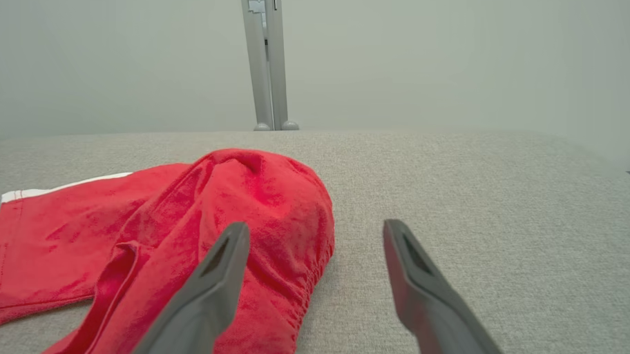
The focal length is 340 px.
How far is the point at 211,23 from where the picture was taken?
65.0 cm

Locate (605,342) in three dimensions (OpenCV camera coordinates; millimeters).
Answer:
(160, 91, 181)

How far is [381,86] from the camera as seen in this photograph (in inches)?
28.30

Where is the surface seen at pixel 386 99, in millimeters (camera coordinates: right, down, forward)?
(149, -161, 731)

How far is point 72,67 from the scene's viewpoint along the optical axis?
66.9 cm

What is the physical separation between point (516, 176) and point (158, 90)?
65.5 centimetres

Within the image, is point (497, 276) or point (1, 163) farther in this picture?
point (1, 163)

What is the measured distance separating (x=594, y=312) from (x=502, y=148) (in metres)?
0.214

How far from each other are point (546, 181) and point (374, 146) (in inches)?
6.47

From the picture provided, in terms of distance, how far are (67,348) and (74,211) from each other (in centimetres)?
13.7

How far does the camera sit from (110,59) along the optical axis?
0.667 meters

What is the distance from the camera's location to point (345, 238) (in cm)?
24.7

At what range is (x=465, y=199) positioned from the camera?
0.961 feet

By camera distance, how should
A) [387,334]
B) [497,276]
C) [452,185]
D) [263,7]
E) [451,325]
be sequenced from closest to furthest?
1. [451,325]
2. [387,334]
3. [497,276]
4. [452,185]
5. [263,7]

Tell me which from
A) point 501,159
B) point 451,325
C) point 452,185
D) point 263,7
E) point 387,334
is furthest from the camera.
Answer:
point 263,7

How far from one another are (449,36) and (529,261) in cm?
56.4

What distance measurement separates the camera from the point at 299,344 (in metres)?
0.178

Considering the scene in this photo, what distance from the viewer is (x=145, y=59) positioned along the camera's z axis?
26.43 inches

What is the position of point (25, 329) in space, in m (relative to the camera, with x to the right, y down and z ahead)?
(-0.170, 0.089, 0.183)

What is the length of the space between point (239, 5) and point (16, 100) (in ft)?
1.684

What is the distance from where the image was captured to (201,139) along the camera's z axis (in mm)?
400

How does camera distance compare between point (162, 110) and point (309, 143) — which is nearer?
point (309, 143)

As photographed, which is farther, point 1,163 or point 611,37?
point 611,37
